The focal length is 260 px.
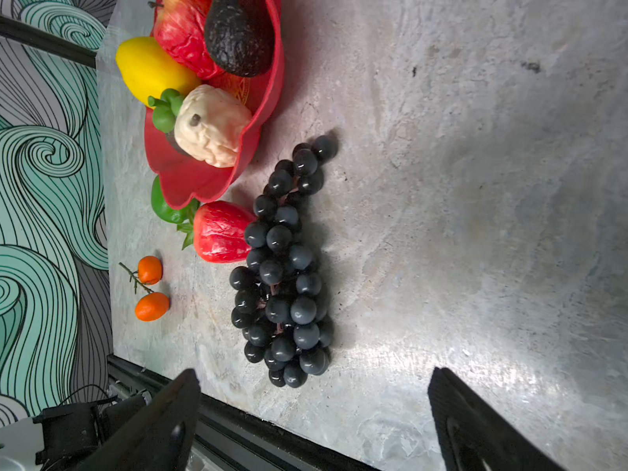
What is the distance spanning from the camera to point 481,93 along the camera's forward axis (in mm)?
142

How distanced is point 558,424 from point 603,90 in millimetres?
143

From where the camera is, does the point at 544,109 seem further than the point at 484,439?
Yes

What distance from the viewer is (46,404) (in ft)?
1.892

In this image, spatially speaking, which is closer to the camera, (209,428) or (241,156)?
(241,156)

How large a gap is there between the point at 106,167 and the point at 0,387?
0.465 m

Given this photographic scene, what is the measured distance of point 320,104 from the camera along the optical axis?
0.695ft

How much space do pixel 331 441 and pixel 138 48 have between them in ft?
1.278

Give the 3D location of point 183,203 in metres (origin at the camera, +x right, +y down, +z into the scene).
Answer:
(-0.128, -0.030, 0.261)

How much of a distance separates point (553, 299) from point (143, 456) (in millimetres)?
168

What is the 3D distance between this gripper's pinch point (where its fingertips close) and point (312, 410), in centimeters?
15.9

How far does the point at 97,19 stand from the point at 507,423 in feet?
3.105

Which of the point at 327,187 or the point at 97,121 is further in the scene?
the point at 97,121

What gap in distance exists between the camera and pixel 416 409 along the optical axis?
169 millimetres

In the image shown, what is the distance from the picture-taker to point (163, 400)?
7.6 centimetres

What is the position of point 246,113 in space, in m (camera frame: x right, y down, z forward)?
(-0.059, -0.100, 0.229)

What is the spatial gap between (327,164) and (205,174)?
147mm

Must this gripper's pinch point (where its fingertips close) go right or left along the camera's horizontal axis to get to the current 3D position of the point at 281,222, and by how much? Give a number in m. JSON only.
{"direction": "left", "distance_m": 0.023}

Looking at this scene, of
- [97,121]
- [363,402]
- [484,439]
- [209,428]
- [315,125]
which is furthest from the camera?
[97,121]

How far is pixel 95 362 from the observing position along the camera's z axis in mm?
644

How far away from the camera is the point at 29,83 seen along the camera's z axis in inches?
24.54

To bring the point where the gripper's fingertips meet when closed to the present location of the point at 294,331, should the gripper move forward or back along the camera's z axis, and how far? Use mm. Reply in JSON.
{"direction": "forward", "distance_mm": 93}

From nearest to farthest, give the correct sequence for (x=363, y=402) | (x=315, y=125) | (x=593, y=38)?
(x=593, y=38)
(x=363, y=402)
(x=315, y=125)

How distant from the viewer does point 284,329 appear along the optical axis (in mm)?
198

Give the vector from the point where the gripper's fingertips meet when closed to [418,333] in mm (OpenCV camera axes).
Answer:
(66, 8, 72)

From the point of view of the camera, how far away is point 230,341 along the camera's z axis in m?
0.306

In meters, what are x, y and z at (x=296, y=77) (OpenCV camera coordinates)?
(-0.015, -0.128, 0.228)
